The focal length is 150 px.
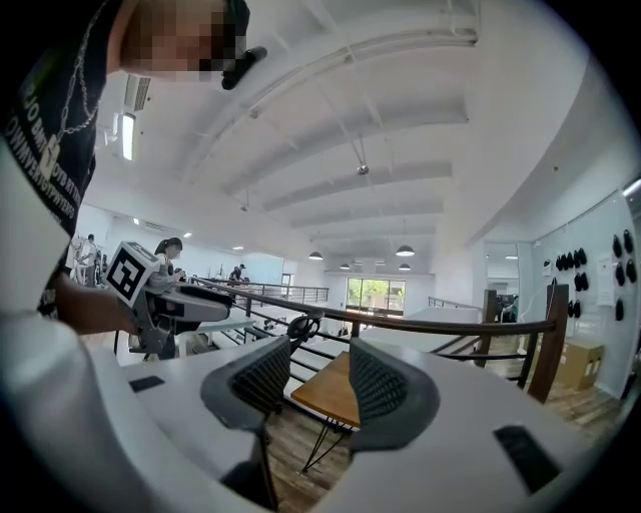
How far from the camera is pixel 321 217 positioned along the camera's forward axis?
532.8 centimetres

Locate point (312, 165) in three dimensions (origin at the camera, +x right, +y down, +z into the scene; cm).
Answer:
(-14.9, -210.6, 298.9)

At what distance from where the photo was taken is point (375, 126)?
5.884 ft

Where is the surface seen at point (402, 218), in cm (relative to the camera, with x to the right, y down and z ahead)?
(270.6, -141.0, 451.7)

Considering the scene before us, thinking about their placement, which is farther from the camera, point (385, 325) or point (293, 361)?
point (293, 361)

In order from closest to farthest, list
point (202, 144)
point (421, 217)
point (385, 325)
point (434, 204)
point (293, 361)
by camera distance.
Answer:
point (385, 325)
point (293, 361)
point (202, 144)
point (434, 204)
point (421, 217)

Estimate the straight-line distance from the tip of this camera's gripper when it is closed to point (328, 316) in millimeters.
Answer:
1178

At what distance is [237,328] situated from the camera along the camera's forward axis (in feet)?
4.344

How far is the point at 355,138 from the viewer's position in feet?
6.571

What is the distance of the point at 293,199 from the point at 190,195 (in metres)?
3.194

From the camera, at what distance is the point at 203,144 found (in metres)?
1.963

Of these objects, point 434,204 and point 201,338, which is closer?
point 201,338

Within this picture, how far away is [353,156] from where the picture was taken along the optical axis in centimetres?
261.5

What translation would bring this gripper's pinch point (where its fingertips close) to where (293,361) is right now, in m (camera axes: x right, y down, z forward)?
(-0.246, 0.923, 1.214)

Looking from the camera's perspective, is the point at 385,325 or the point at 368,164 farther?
the point at 368,164

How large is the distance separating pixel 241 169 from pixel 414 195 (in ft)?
14.464

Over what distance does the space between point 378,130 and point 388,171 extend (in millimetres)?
1295

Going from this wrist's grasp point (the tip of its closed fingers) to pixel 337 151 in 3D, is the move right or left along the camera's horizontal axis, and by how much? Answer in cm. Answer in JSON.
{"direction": "right", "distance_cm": 33.9}

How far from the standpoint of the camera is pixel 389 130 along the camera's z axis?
172.1 cm

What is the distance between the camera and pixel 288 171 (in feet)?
10.586

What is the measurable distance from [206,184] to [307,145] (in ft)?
10.171

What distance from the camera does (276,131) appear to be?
206.0 centimetres

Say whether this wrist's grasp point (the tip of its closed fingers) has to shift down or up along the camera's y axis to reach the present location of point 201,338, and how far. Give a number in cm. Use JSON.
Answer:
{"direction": "down", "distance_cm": 130.2}

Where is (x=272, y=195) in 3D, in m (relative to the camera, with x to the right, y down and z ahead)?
(-1.451, -2.044, 4.359)

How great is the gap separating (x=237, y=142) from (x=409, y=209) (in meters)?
4.639

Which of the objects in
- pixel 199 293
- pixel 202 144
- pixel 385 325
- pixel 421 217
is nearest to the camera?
pixel 199 293

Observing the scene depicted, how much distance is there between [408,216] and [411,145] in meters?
2.615
